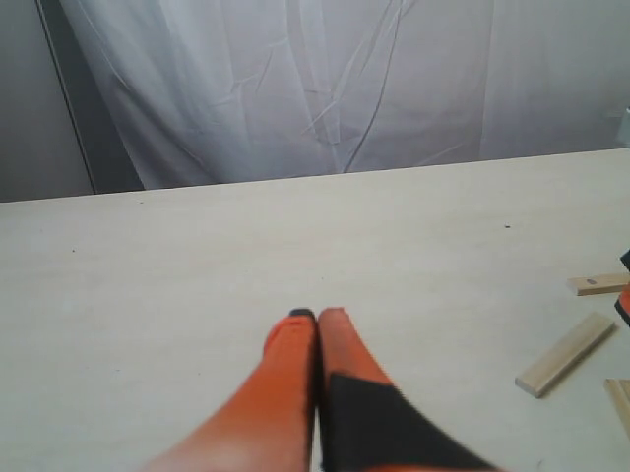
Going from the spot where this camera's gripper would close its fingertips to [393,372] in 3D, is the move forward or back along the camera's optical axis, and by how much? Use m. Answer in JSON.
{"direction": "forward", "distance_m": 0.246}

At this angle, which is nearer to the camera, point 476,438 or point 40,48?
point 476,438

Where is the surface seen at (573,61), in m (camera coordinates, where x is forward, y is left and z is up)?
(0.806, -0.428, 0.252)

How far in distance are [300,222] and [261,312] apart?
16.9cm

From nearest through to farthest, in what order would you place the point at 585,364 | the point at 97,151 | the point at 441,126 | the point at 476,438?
the point at 476,438 < the point at 585,364 < the point at 441,126 < the point at 97,151

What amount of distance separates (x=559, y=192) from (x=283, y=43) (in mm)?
450

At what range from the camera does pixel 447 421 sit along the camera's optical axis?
32.7 cm

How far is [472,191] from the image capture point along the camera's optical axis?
2.079 ft

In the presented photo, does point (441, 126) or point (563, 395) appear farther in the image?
point (441, 126)

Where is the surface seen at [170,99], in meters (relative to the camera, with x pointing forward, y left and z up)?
(0.833, 0.244, 0.196)

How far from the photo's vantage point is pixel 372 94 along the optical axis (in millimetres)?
805

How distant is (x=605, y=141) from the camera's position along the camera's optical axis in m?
0.88

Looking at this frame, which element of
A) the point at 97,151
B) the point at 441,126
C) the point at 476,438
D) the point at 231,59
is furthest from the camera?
the point at 97,151

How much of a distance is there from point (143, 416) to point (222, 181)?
1.998 feet

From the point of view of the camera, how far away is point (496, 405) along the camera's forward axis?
33.5cm

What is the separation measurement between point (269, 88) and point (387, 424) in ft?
2.50

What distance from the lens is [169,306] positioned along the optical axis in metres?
0.45

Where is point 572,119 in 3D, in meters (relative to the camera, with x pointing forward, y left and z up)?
(0.855, -0.453, 0.166)

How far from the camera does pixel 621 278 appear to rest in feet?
1.46

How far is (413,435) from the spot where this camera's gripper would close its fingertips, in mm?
54

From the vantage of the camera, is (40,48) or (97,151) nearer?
(40,48)

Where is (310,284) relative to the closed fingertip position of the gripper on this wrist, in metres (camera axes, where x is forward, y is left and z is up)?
(0.348, 0.004, -0.036)

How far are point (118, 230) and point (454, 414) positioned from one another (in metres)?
0.43

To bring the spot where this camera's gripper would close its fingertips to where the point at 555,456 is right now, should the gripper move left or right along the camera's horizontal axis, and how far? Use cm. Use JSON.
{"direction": "right", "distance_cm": 14.7}

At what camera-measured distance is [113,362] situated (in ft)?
1.28

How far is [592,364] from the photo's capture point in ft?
1.19

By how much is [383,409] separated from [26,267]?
1.801ft
